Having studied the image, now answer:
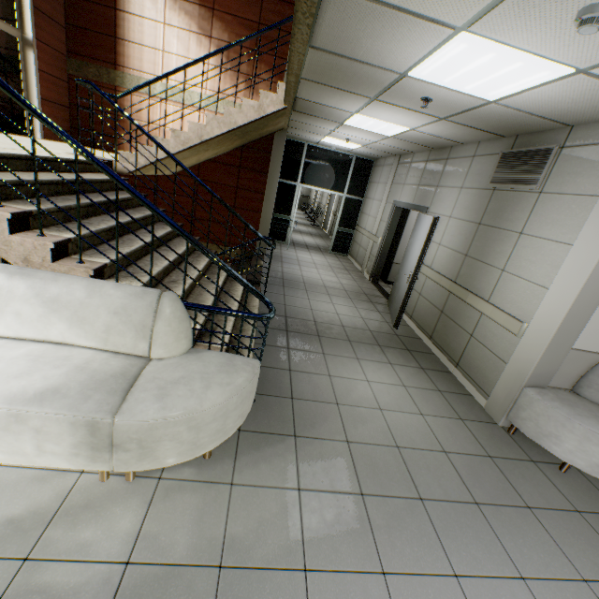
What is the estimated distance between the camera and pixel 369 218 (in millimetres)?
9328

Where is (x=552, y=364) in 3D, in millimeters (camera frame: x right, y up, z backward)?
(2726, -700, -3225)

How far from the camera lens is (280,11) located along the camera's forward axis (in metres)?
6.61

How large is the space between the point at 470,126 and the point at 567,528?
460cm

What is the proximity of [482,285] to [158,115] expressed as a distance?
7864mm

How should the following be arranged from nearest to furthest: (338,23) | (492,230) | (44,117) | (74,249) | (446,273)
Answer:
(44,117)
(338,23)
(74,249)
(492,230)
(446,273)

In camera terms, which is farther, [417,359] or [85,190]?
[417,359]

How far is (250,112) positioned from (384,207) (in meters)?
4.56

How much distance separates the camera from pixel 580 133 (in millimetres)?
3184

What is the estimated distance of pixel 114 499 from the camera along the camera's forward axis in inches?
75.3

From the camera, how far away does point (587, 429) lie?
283 centimetres

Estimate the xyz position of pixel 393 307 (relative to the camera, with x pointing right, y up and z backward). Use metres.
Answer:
(1.86, -0.16, -5.94)

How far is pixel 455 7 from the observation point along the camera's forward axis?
1857 millimetres

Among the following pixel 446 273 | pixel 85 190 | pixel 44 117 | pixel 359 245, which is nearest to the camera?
pixel 44 117

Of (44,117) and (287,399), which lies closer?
(44,117)

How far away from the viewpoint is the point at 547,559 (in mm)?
2166

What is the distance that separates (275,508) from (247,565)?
0.37 m

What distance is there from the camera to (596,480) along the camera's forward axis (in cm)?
302

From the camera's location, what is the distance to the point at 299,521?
2033 millimetres

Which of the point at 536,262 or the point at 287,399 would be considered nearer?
the point at 287,399

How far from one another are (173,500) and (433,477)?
212 cm

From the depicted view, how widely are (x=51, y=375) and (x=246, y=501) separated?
1.53m

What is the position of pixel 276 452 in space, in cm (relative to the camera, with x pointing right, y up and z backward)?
(-19, -128, -250)
